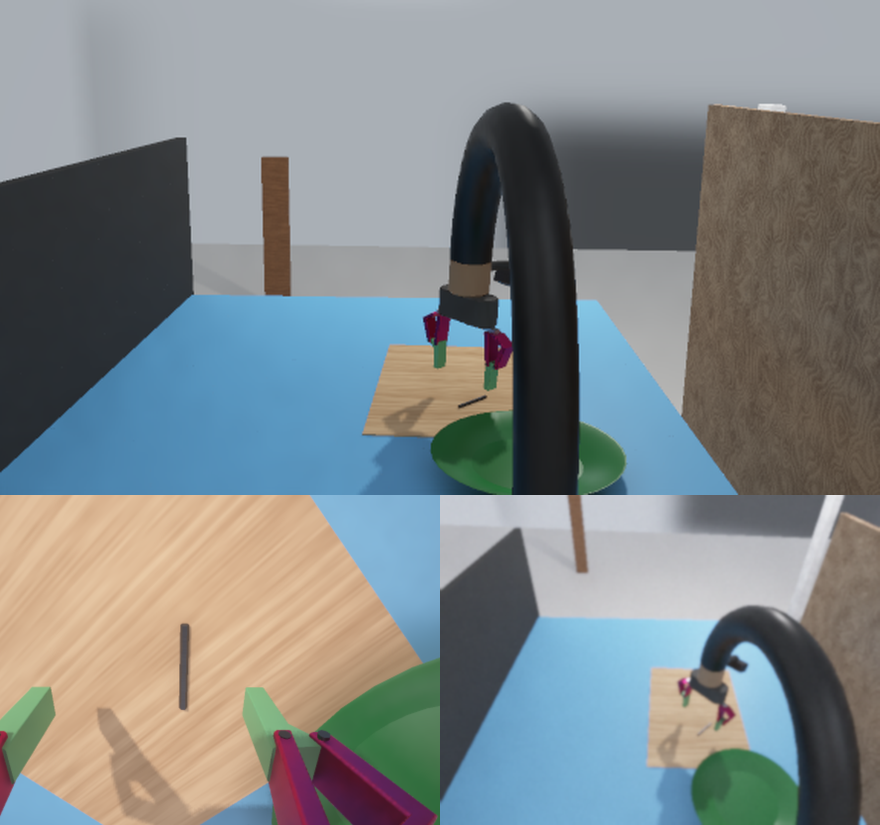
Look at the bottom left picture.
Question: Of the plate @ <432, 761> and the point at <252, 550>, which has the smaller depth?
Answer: the point at <252, 550>

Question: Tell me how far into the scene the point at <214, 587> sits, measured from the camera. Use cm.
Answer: 16.0 centimeters from the camera.

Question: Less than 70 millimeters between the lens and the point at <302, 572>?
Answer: No.

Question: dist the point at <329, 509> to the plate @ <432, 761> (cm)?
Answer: They're about 19.3 centimeters apart.

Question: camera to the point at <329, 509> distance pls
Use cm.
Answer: The depth is 15.3 centimeters.

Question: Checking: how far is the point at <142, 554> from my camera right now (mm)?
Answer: Approximately 147 millimeters.

